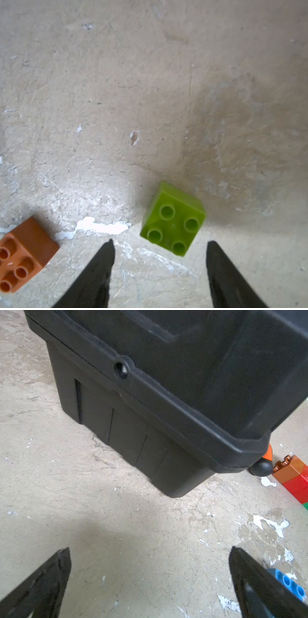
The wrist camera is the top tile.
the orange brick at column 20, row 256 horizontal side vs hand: left
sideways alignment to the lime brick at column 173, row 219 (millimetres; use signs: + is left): -7
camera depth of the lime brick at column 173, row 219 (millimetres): 91
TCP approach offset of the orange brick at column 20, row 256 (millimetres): 12
